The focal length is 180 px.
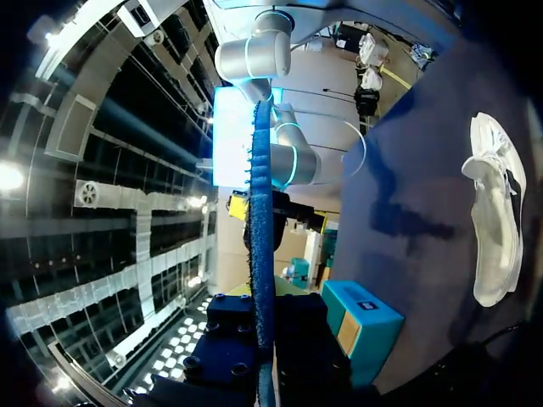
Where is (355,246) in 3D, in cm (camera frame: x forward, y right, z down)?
(71.2, 37.4, 16.9)

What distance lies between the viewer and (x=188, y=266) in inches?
225.88

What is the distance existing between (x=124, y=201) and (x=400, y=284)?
485.8cm

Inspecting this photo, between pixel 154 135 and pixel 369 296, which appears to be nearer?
pixel 369 296

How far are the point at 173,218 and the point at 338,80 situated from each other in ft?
18.053

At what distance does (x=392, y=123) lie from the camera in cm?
45.9

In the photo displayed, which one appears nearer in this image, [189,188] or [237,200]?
[237,200]

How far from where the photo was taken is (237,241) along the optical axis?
7.875 ft

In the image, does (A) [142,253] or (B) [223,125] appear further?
(A) [142,253]

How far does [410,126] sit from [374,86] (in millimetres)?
1957

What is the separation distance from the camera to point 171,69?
3.536 meters

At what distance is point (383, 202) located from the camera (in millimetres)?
526

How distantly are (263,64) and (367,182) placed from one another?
588 mm

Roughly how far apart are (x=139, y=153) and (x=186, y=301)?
5172 millimetres

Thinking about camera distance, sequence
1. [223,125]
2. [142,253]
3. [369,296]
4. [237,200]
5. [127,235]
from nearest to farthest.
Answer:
[237,200] < [369,296] < [223,125] < [127,235] < [142,253]

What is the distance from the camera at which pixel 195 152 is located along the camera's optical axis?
18.636 ft

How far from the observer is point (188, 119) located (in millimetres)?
5010

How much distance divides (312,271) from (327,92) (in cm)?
230.8

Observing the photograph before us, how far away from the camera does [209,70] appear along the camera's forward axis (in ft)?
15.827

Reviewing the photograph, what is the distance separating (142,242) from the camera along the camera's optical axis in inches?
151.87

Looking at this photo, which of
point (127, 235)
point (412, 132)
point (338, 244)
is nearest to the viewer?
point (412, 132)

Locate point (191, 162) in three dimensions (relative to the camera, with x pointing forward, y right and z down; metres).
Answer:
(5.632, -2.696, -1.565)

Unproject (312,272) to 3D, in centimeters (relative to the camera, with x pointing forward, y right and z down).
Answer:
(176.9, 45.3, 68.3)
